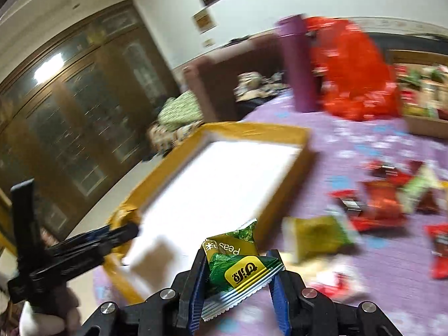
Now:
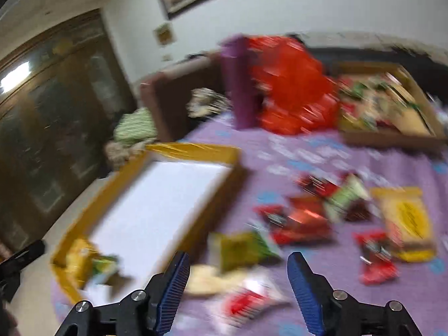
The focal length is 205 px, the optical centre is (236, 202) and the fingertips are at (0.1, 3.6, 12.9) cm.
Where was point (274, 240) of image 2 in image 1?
[354, 226]
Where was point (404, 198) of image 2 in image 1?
out of view
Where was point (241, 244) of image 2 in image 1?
[320, 230]
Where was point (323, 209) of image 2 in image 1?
[397, 197]
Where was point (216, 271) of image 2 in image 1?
[293, 258]
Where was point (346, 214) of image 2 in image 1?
[418, 204]
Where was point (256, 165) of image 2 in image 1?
[324, 149]
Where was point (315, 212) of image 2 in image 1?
[390, 200]
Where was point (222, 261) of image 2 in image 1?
[298, 247]
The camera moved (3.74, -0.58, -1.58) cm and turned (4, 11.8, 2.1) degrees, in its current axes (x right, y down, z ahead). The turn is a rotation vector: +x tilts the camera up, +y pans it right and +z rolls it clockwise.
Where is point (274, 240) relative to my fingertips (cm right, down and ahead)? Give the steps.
Same point in image 1: (354, 226)
Lens distortion: too large to triangulate
Depth ≈ 21.6 cm
Right of the camera ≈ 4.2 cm
Down from the camera ≈ 4.1 cm
Offset = (right, down, depth) - fingertips = (4.2, 4.1, 21.6) - (0.1, 3.6, 12.9) = (4.1, 0.5, 8.7) cm
Would closing now pinch that exact spot? no
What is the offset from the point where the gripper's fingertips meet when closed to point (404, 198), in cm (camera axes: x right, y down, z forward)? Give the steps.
Same point in image 1: out of view, so can't triangulate
Depth ≈ 19.0 cm
Right of the camera ≈ 20.7 cm
Down from the camera ≈ -0.5 cm
Offset = (right, down, depth) - fingertips = (20.7, -0.5, 19.0) - (0.1, 3.6, 12.9) = (20.6, -4.1, 6.1) cm
Would closing now pinch that exact spot? no
